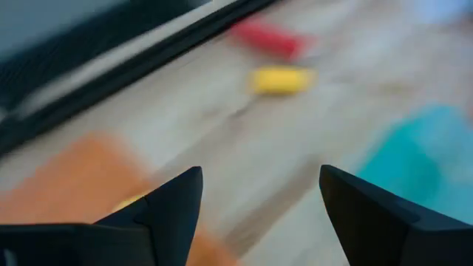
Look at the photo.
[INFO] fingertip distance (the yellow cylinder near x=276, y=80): 20 cm
